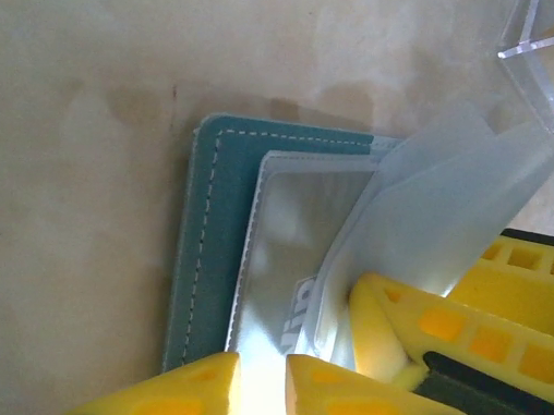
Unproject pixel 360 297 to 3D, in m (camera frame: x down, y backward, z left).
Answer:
(0.026, -0.124, -0.024)

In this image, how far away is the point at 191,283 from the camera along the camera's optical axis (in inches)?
3.45

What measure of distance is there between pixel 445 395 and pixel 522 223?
0.661ft

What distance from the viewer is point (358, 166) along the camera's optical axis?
119 millimetres

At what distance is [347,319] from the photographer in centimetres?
13.1

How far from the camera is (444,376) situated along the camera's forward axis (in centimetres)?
9.3

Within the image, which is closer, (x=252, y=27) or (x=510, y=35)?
(x=252, y=27)

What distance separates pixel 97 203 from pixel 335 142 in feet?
0.199

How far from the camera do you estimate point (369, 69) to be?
0.114m

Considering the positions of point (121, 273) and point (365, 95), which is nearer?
point (121, 273)

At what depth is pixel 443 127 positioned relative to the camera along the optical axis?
0.148 m

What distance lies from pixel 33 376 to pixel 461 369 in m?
0.086

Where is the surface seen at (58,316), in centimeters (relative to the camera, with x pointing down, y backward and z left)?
(1.9, -7.4, 3.9)

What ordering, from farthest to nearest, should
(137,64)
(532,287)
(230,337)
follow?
(532,287) → (230,337) → (137,64)

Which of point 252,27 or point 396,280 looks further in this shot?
point 396,280

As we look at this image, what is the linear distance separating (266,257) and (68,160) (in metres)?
0.049

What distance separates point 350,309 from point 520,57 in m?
0.123

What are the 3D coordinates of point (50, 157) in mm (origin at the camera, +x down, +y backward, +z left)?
(-8, -66, 35)

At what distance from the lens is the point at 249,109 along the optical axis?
0.091m

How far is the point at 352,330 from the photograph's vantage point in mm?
128

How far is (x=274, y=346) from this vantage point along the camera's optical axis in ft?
0.371

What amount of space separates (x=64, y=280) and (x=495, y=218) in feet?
0.386

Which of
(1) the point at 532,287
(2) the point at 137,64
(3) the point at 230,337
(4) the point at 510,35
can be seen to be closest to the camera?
(2) the point at 137,64
